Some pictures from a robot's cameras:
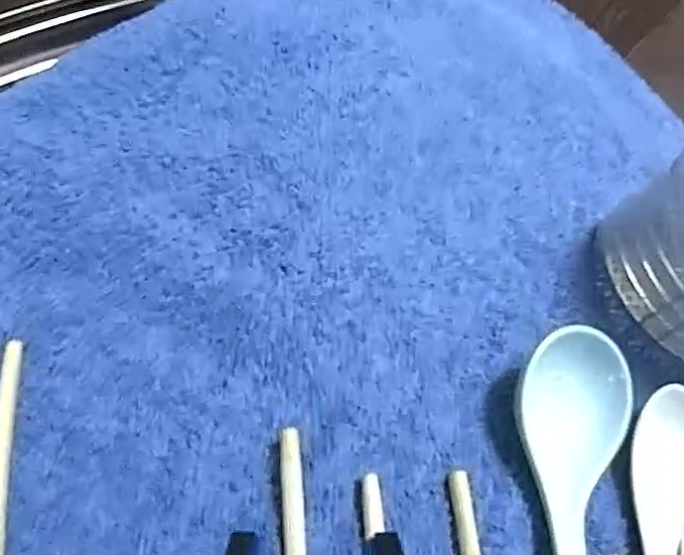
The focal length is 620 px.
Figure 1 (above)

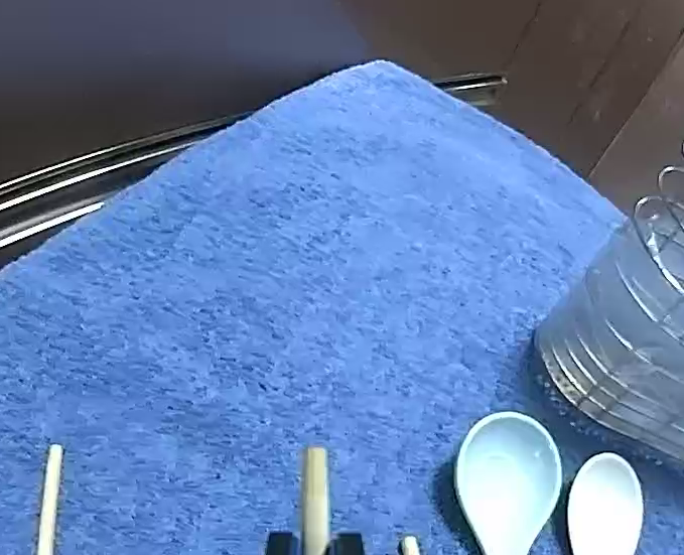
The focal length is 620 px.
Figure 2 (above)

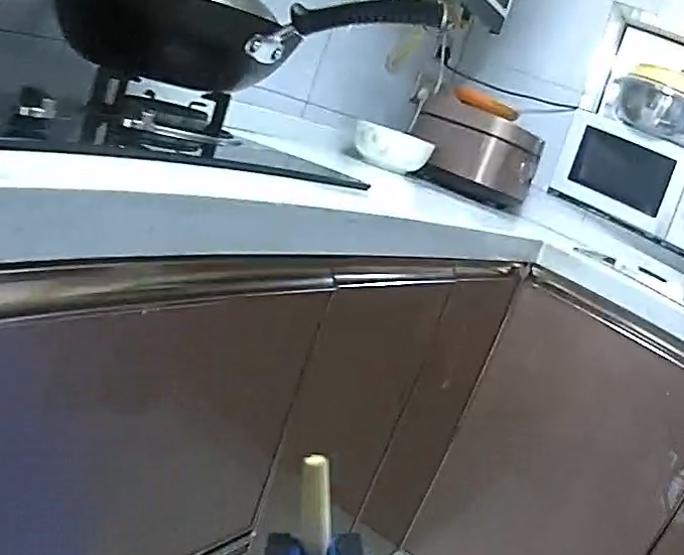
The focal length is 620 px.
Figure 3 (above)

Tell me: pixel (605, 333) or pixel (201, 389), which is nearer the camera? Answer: pixel (201, 389)
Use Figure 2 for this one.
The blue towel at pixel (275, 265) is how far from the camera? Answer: 290 mm
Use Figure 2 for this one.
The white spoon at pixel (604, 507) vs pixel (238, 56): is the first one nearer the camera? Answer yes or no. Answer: yes
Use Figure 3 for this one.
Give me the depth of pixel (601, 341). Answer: 1000 mm
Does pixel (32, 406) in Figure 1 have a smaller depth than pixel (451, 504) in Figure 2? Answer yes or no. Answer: yes
